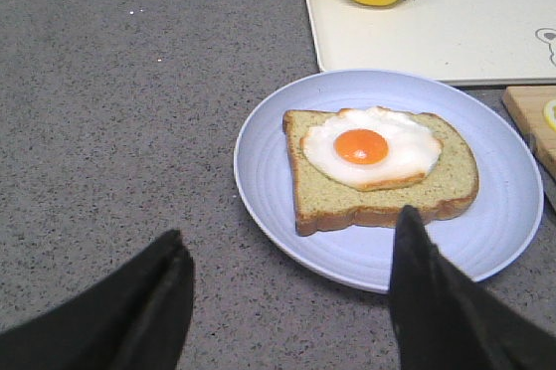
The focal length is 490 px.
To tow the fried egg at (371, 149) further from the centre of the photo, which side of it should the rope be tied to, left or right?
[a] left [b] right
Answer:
[b]
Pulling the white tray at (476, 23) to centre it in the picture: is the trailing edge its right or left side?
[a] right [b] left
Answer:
[a]
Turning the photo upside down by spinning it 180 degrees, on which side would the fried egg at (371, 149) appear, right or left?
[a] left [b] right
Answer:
[a]
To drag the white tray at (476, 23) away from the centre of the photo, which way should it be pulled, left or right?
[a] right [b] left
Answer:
[a]
